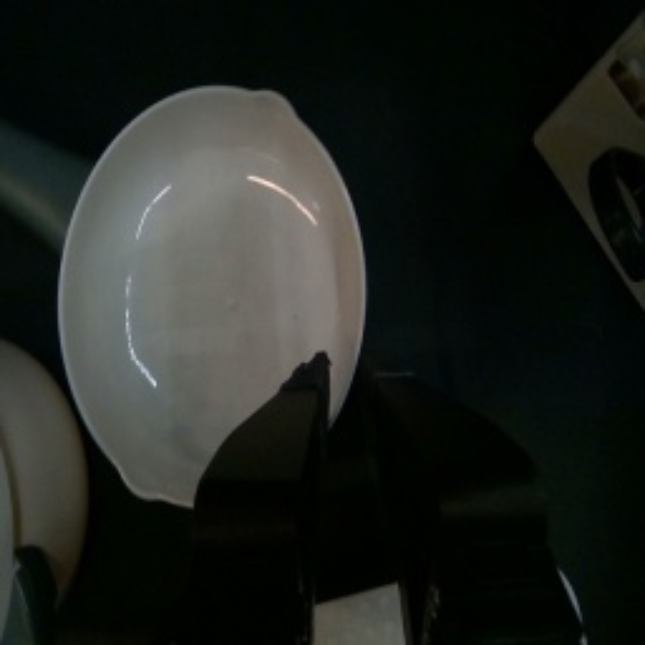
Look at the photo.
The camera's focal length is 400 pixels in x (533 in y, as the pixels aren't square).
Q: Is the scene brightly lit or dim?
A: The scene is dim, with a very dark background.
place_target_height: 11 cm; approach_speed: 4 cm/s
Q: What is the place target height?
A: 11 cm
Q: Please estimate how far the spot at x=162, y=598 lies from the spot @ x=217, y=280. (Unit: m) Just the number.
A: 0.097
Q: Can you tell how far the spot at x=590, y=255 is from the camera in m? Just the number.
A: 0.153
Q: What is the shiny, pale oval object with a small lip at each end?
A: It is a shallow dish or bowl.
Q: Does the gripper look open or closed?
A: The gripper looks slightly open, with its jaws on either side of the dish's rim.
